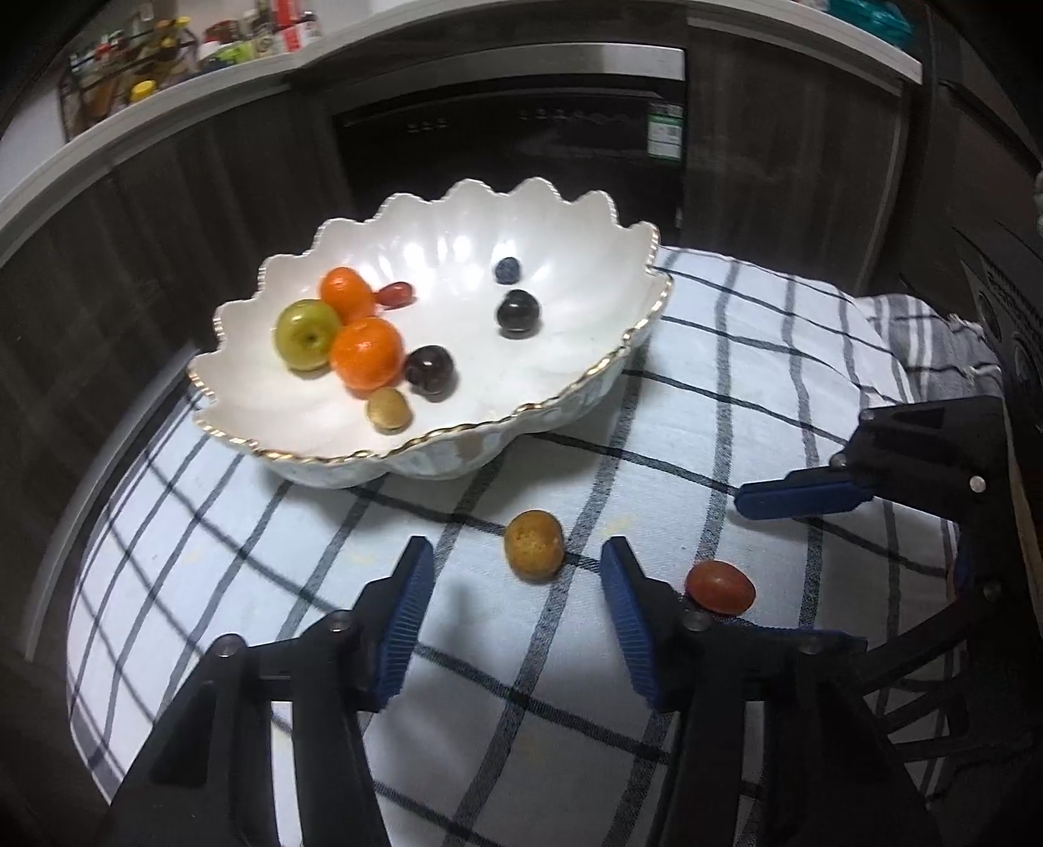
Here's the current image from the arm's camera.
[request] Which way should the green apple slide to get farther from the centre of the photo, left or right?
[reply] Left
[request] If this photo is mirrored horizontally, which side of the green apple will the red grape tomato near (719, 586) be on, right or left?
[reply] Left
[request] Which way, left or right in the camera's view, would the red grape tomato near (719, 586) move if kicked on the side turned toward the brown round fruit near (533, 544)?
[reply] Right
